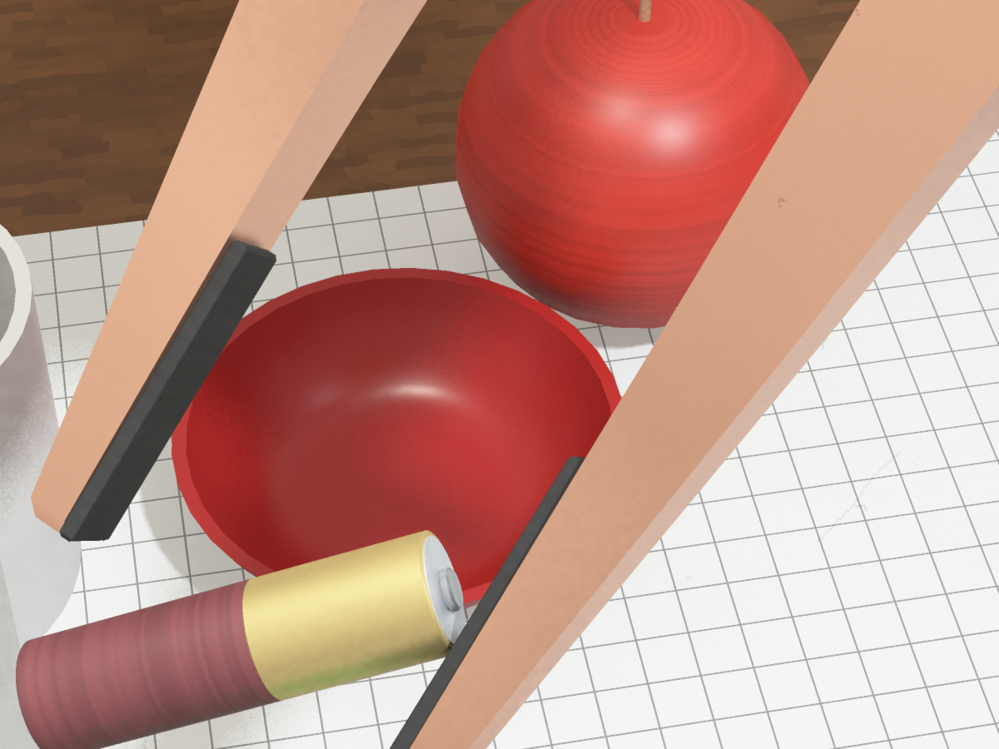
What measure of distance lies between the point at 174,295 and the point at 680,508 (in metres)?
0.062

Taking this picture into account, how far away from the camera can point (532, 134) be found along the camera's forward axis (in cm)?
53.2

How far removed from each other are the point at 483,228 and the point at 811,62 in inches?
54.37

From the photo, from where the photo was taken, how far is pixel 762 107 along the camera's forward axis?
21.02 inches

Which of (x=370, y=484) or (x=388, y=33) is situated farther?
(x=370, y=484)

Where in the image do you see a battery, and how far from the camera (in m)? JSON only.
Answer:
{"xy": [241, 645], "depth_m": 0.283}

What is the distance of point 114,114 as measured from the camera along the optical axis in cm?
185.8

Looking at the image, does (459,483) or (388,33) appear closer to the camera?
(388,33)

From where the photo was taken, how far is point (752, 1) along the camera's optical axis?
1947 mm

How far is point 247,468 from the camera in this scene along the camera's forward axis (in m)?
0.538

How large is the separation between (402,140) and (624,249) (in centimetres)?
131.9

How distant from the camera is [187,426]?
526 millimetres

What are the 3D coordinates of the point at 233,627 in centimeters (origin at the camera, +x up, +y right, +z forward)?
(-2.8, -3.0, 28.3)

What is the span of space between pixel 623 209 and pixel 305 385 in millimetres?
81

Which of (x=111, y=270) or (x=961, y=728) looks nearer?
(x=961, y=728)

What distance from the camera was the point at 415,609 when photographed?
0.278 m

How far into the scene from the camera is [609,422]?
274mm

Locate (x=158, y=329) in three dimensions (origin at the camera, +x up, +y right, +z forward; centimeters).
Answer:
(0.5, -3.8, 28.7)
